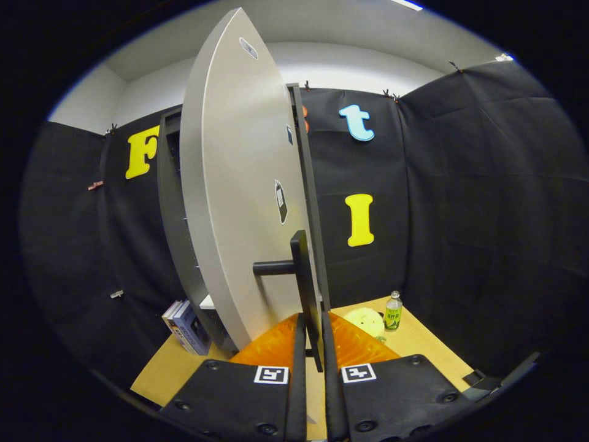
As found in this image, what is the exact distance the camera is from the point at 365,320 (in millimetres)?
645

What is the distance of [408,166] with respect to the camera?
101.3 centimetres

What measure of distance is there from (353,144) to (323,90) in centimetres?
42.5

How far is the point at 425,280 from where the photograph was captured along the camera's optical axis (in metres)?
0.951

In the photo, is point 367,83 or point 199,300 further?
point 367,83

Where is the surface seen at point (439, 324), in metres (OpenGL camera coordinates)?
(0.837, -0.693, -0.794)

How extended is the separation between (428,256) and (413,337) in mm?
591

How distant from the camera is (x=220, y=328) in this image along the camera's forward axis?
1.841ft

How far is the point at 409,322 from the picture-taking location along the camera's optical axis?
0.617 m

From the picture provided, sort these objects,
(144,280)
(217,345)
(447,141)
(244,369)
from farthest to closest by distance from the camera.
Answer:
(144,280) → (447,141) → (217,345) → (244,369)

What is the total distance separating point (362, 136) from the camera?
3.183ft

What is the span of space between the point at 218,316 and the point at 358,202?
876mm

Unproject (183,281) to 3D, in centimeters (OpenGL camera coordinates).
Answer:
(-30.4, -18.1, -46.1)

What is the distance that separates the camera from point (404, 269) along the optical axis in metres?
1.097

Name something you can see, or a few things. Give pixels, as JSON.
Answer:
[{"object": "wooden tabletop", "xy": [166, 374]}]

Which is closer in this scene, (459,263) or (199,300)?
(199,300)

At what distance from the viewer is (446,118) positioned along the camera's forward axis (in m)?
0.651

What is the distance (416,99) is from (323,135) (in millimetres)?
648
